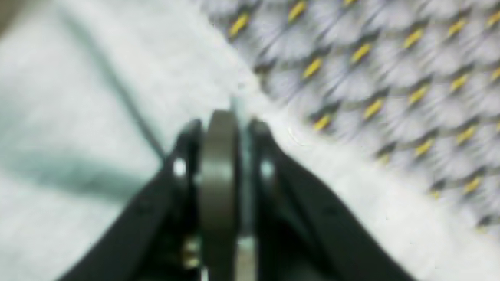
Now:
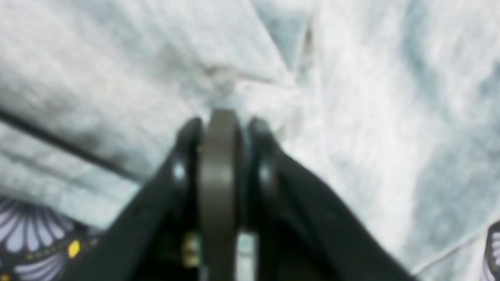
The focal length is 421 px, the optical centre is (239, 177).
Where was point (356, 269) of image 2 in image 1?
on the gripper
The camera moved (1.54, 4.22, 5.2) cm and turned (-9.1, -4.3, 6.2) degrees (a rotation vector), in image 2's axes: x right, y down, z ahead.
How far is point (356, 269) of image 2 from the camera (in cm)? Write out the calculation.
In image 1: it moves with the camera, so can't triangulate
Depth ≈ 6.8 cm
